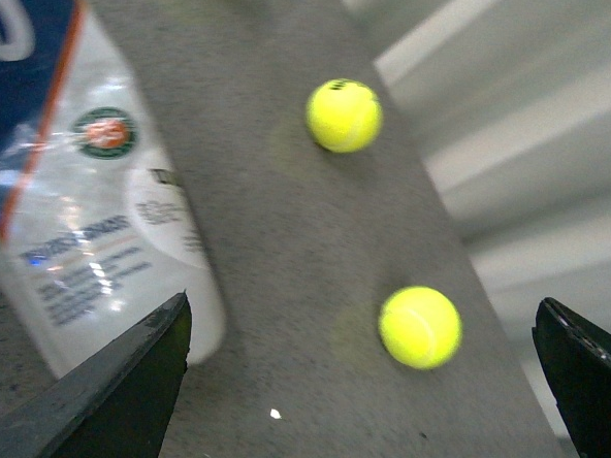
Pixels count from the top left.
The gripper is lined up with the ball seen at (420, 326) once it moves 7 centimetres to the right and 18 centimetres down.
